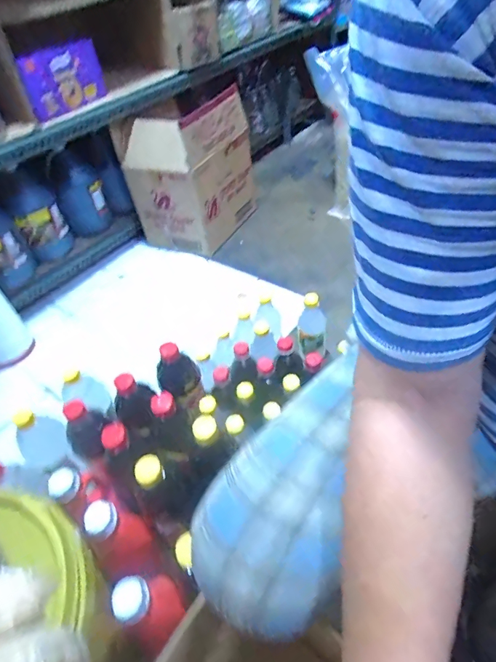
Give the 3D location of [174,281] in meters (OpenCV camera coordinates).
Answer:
(-0.237, -0.157, 1.292)

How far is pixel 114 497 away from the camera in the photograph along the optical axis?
23.28 inches

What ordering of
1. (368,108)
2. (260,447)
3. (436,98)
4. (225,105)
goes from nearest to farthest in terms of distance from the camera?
(436,98) < (368,108) < (260,447) < (225,105)

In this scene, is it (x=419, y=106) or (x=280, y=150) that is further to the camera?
(x=280, y=150)

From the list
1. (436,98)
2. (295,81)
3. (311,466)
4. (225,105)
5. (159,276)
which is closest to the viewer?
(436,98)

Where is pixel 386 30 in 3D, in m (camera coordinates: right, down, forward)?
(0.059, -0.128, 0.171)

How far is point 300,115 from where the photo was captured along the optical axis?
6.262 feet

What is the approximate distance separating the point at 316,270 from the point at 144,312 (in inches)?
21.41

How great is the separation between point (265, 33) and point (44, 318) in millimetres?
1278

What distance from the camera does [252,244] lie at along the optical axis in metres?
1.335

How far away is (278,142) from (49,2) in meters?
1.144

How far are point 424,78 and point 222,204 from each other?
1.161m

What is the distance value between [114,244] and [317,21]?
1308 millimetres

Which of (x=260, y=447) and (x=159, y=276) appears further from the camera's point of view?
(x=159, y=276)

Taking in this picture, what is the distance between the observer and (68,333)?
1.156 metres

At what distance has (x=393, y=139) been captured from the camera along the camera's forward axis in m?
0.183

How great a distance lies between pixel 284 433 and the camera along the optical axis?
0.994 feet

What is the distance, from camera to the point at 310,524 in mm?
252

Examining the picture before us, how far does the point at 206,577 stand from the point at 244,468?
0.071 m

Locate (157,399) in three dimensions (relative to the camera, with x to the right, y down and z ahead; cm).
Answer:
(-13.4, 10.0, 59.5)

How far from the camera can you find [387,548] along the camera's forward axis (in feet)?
0.690

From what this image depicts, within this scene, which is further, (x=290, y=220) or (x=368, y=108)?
(x=290, y=220)

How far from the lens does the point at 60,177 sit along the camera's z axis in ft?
3.666
